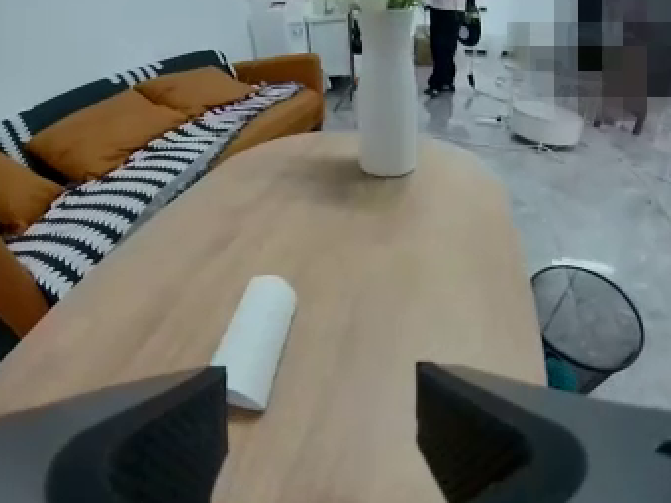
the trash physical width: 45 mm
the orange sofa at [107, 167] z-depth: 794 mm
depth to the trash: 212 mm
